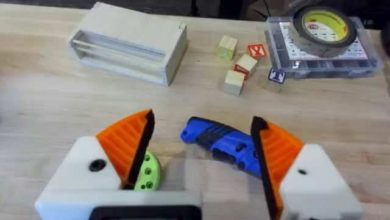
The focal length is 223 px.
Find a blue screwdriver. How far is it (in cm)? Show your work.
Pixel: (222, 142)
Opposite edges: (218, 159), (232, 127)
Size in pixels = sqrt((232 - 218)^2 + (159 - 127)^2) = 35 px
True size ≈ 5.2 cm
Depth = focal length * true size / size in pixels = 223 * 5.2 / 35 = 33.1 cm
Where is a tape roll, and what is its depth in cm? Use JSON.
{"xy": [320, 37], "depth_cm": 42.6}
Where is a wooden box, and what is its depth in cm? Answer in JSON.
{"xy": [131, 44], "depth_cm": 38.5}
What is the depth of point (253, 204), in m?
0.318
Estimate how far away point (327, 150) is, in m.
0.359
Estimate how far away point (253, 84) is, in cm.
41.5
